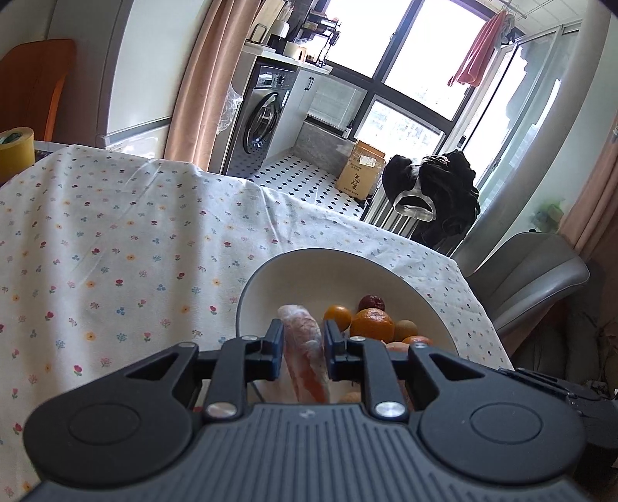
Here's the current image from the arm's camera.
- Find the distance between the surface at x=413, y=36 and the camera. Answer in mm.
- about 1859 mm
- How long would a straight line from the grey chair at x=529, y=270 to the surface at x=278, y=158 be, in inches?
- about 85.0 in
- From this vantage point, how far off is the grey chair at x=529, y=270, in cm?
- about 86.1 cm
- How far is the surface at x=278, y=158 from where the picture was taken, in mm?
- about 2460 mm
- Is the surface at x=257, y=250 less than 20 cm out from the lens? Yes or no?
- no
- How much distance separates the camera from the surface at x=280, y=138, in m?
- about 2.208 m
